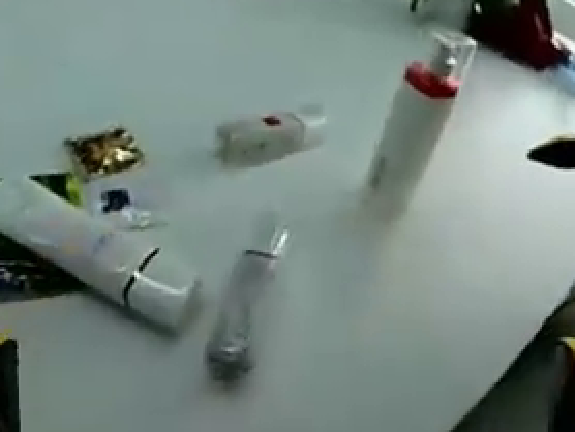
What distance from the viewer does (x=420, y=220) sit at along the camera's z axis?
0.394 metres

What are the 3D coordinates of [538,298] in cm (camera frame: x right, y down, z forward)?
(22.4, 8.2, 34.4)

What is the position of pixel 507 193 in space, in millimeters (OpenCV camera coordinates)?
(254, -19, 461)

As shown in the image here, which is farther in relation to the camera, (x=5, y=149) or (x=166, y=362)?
(x=5, y=149)

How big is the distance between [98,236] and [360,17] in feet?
2.607

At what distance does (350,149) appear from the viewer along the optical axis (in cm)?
45.9

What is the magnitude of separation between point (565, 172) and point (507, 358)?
1.224 feet

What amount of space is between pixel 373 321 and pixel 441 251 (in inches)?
4.32

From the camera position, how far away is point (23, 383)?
0.683 ft

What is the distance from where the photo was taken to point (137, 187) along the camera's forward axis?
0.349 metres

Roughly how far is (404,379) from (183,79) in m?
0.408

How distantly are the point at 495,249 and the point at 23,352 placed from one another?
0.394m

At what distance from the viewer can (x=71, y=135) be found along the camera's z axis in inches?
14.83

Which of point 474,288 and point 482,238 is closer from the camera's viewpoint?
point 474,288

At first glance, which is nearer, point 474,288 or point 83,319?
point 83,319

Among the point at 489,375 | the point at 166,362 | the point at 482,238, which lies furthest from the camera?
the point at 482,238

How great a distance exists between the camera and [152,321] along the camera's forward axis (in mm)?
265

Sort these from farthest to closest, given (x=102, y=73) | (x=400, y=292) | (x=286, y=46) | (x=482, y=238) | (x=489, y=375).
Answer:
(x=286, y=46), (x=102, y=73), (x=482, y=238), (x=400, y=292), (x=489, y=375)

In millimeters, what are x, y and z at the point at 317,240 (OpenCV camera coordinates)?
(24, 20, 350)

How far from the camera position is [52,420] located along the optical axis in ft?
0.654

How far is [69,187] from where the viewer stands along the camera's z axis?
1.076ft

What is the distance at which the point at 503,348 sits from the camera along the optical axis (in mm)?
299

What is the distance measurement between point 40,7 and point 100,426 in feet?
2.252
